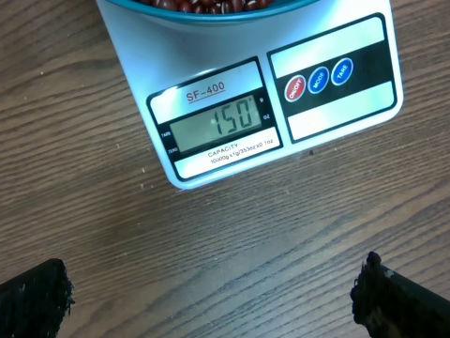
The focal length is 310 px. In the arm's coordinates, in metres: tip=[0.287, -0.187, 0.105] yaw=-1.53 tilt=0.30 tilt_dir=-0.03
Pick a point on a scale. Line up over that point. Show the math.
Scale: at (253, 89)
Spot straight below the gripper: (214, 192)
Gap right in the picture ≈ 0.023 m
Gap up in the picture ≈ 0.067 m
Picture right, in the arm's axes = (cos(yaw), sin(yaw)) = (cos(-1.53), sin(-1.53)) = (0.041, -0.999)
Picture up, in the arm's axes = (-sin(yaw), cos(yaw)) = (0.999, 0.041)
Move = gap right × picture right + gap up × picture up = 0.023 × (0.041, -0.999) + 0.067 × (0.999, 0.041) = (0.068, -0.020) m
New position = tip + move = (0.287, -0.187) + (0.068, -0.020) = (0.355, -0.207) m
Length of the move = √(0.068² + (-0.020)²) = 0.071 m
Lined up before moving (within 0.02 m)? 0.071 ≥ 0.02, so no
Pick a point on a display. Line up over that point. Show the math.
Display: at (231, 118)
Spot straight below the gripper: (214, 192)
Gap right in the picture ≈ 0.010 m
Gap up in the picture ≈ 0.050 m
Picture right, in the arm's axes = (cos(yaw), sin(yaw)) = (cos(-1.53), sin(-1.53)) = (0.041, -0.999)
Picture up, in the arm's axes = (-sin(yaw), cos(yaw)) = (0.999, 0.041)
Move = gap right × picture right + gap up × picture up = 0.010 × (0.041, -0.999) + 0.050 × (0.999, 0.041) = (0.050, -0.008) m
New position = tip + move = (0.287, -0.187) + (0.050, -0.008) = (0.337, -0.195) m
Length of the move = √(0.050² + (-0.008)²) = 0.051 m
Lined up before moving (within 0.02 m)? 0.051 ≥ 0.02, so no
